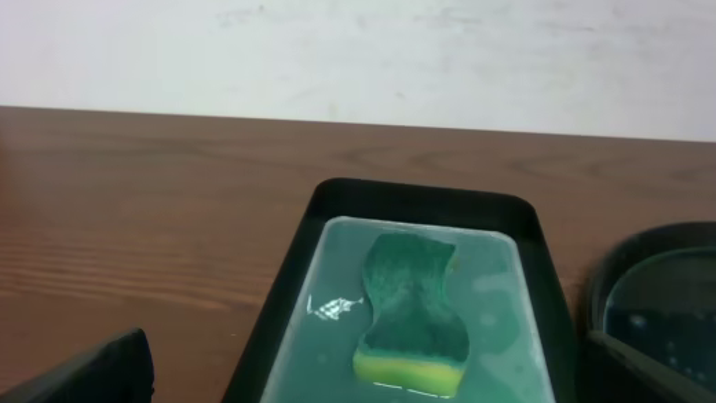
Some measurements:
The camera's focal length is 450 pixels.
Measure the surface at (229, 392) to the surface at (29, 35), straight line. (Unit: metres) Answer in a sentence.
The surface at (229, 392) and the surface at (29, 35) sit about 0.584 metres from each other.

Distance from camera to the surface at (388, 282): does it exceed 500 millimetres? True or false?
false

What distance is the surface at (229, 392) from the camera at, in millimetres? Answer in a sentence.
The depth of the surface at (229, 392) is 230 millimetres.

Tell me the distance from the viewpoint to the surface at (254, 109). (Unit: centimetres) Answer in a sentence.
The range from the camera to the surface at (254, 109) is 60.9 centimetres.

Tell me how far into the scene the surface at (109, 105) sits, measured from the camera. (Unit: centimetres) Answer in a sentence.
The surface at (109, 105) lies at roughly 61.8 centimetres from the camera.

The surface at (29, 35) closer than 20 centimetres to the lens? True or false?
false

